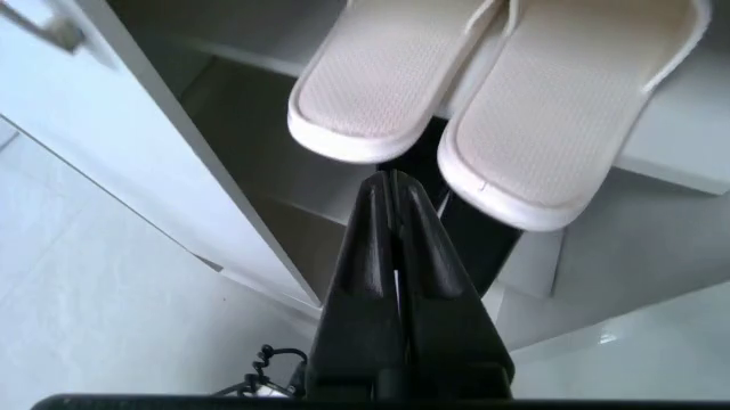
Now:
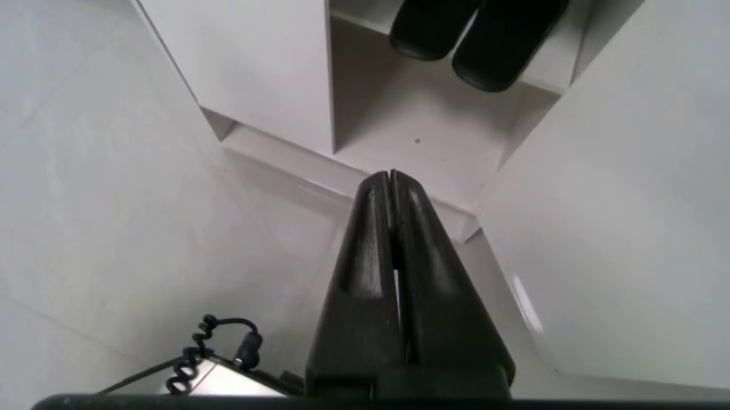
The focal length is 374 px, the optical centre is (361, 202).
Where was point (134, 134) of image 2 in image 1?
[141, 256]
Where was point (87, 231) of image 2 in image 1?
[91, 362]
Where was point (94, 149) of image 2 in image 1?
[104, 273]
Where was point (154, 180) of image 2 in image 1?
[157, 306]
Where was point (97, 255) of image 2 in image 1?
[99, 389]
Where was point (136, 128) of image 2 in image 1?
[144, 249]
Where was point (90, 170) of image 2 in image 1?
[99, 296]
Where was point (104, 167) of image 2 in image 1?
[112, 293]
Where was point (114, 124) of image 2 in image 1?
[124, 246]
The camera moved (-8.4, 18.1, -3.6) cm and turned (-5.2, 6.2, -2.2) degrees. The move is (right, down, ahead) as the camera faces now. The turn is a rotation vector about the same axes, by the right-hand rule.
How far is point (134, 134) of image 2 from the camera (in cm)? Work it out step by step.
Same point in image 1: (141, 256)
Lens distortion: small
With the camera's turn undone = (141, 256) rotated by (5.2, -6.2, 2.2) degrees = (83, 215)
Parallax in y = 215 - 134 = 81 px
Pixels from centre = 215 - 202 = 13 px
Depth = (focal length * move down - pixels from centre * move ahead) / parallax = (374 * 18.1 - 13 * (-3.6)) / 81 = (6769.4 - (-46.8)) / 81 = 6816.2 / 81 = 84.2 cm
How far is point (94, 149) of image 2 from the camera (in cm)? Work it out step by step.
Same point in image 1: (104, 273)
Lens distortion: small
With the camera's turn undone = (104, 273) rotated by (5.2, -6.2, 2.2) degrees = (41, 232)
Parallax in y = 232 - 149 = 83 px
Pixels from centre = 232 - 202 = 30 px
Depth = (focal length * move down - pixels from centre * move ahead) / parallax = (374 * 18.1 - 30 * (-3.6)) / 83 = (6769.4 - (-108)) / 83 = 6877.4 / 83 = 82.9 cm
